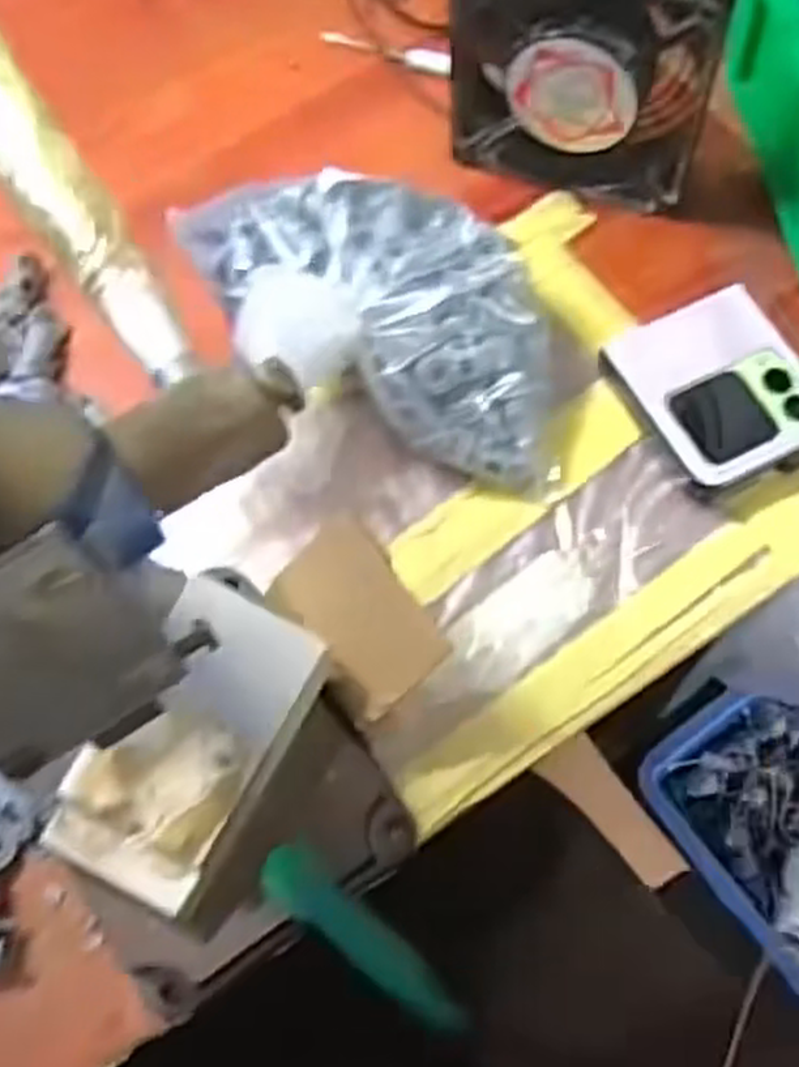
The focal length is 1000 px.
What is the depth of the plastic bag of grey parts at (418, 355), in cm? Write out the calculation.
Endpoints: (191, 206), (543, 475)
Actual size ≈ 20.0 cm
Size in pixels = √((543 - 191)² + (475 - 206)²) = 443 px
Distance = focal length · actual size / size in pixels = 1000 · 20.0 / 443 = 45.1 cm
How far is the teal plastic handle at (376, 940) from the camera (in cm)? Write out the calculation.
Endpoints: (268, 855), (457, 1035)
Actual size ≈ 9.2 cm
Size in pixels = √((457 - 268)² + (1035 - 855)²) = 261 px
Distance = focal length · actual size / size in pixels = 1000 · 9.2 / 261 = 35.2 cm
